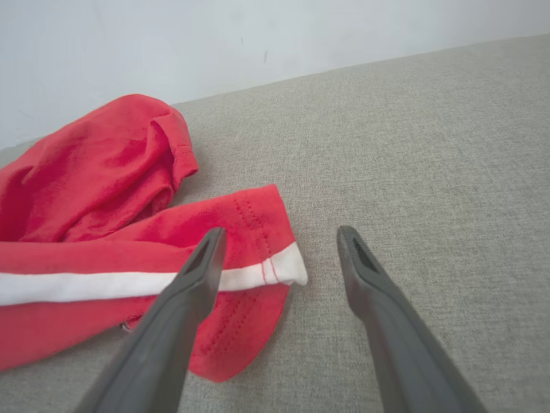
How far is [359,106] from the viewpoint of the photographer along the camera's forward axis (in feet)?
0.788

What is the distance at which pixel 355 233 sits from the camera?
4.03 inches

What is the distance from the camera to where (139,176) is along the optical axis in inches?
7.26

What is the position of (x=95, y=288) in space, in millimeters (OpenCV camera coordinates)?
(-81, 37, 128)

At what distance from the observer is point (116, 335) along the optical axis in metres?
0.144

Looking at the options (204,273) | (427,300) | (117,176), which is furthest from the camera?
(117,176)

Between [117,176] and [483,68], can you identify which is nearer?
[117,176]

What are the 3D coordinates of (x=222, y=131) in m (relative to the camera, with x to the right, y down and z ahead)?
(-0.049, -0.070, 0.272)

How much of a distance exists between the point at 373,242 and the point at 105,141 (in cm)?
18.3

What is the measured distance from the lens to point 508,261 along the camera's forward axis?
114 mm

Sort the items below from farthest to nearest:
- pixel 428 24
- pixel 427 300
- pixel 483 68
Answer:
1. pixel 428 24
2. pixel 483 68
3. pixel 427 300

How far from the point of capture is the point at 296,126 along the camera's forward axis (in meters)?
0.240

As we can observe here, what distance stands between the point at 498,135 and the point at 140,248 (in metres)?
0.219

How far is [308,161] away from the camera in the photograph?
0.199 meters

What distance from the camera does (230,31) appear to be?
50.1cm

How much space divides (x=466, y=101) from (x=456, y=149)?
6.5 centimetres

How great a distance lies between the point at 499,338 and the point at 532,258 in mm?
42

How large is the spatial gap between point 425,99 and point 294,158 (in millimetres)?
120

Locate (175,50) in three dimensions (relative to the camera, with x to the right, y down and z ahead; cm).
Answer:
(-18.0, -28.1, 53.4)

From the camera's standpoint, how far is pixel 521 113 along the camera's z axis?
18.1 cm

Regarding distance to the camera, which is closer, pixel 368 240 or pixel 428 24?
pixel 368 240

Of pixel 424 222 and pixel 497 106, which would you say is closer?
pixel 424 222

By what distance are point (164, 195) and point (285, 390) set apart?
13.9 centimetres
